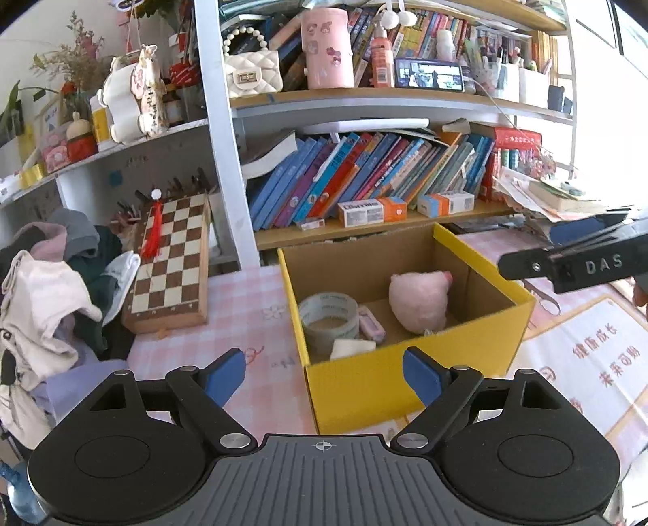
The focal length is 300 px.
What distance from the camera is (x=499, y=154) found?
717 mm

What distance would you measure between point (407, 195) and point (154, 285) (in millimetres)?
570

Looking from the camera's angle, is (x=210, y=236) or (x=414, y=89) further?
(x=210, y=236)

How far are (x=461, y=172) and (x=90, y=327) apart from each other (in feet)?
2.771

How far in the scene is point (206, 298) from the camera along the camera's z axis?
1.563 ft

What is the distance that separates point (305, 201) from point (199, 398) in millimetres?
601

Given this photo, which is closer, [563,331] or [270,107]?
[563,331]

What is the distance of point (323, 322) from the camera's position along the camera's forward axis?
43.5 centimetres

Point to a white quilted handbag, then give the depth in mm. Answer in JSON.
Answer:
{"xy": [253, 73], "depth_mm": 428}

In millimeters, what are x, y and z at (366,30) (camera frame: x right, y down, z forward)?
(86, -525, 472)

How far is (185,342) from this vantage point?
1.382 ft

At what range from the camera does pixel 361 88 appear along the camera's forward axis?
48.1 cm

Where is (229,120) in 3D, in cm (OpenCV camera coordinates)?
(-16.6, -27.3, 44.9)

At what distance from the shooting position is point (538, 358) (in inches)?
12.83

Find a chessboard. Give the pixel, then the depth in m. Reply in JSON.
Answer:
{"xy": [170, 263], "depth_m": 0.467}

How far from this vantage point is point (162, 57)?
1.505ft

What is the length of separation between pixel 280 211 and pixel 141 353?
0.406 metres

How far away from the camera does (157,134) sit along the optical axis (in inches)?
17.03

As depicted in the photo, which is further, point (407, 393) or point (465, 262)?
point (465, 262)
